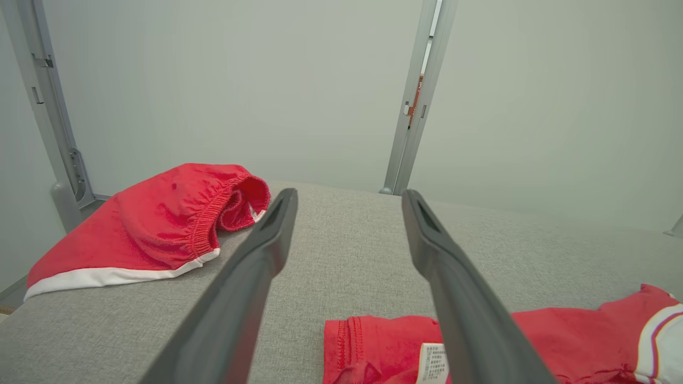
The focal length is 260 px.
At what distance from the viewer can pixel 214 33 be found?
2.148ft

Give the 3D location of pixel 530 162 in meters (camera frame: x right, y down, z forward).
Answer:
(0.558, -0.060, 0.764)

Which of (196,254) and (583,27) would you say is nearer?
(196,254)

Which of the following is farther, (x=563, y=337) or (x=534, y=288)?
(x=534, y=288)

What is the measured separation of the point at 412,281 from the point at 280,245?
0.246m

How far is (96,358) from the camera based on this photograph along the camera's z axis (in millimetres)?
191

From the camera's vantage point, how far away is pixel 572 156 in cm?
75.0

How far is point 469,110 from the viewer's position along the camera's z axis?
71.1cm

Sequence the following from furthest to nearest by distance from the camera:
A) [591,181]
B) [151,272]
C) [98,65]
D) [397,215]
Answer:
[591,181] > [98,65] > [397,215] > [151,272]

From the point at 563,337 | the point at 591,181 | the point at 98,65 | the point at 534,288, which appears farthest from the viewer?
the point at 591,181

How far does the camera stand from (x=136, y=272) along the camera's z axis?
25.6cm

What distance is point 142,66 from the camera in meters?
0.691

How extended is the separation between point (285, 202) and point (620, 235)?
2.233ft

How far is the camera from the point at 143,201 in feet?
1.066

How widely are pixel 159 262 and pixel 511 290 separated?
388mm

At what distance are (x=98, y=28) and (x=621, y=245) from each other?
126.3 cm

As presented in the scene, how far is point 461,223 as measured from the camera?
0.424 meters

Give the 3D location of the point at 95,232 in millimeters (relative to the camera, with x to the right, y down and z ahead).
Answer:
(-289, 58, 295)

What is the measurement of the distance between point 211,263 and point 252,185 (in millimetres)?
109

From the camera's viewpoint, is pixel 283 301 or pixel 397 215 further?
pixel 397 215

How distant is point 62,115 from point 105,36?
295mm

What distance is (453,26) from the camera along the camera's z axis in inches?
24.82

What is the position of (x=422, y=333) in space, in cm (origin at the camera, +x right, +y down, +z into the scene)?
(6.7, 12.5, 21.4)
